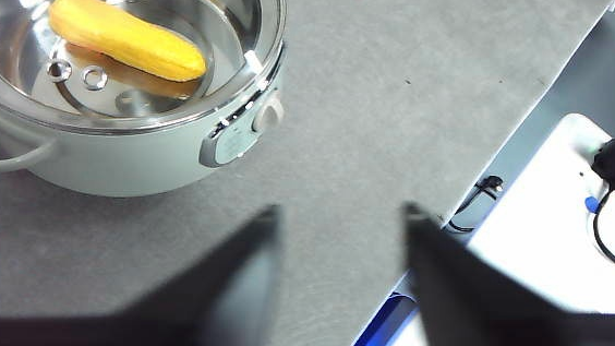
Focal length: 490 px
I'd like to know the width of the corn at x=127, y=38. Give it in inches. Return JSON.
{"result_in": 1.7}
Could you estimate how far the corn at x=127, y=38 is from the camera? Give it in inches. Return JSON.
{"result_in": 15.9}
